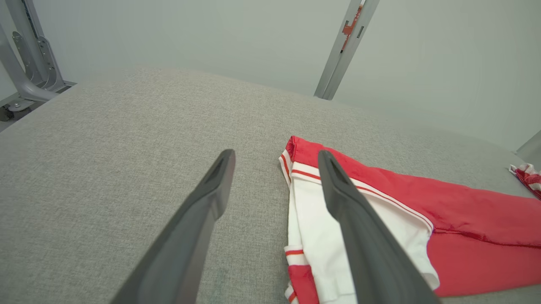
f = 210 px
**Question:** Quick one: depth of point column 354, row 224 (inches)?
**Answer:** 2.7 in.

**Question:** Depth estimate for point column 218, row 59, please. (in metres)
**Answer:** 0.699 m.

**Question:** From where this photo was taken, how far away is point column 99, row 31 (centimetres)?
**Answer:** 65.2 cm.

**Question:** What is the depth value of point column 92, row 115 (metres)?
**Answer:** 0.265 m.

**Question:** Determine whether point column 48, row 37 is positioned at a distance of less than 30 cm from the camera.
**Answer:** No.

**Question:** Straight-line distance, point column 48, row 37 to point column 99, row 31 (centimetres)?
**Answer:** 20.4 cm.

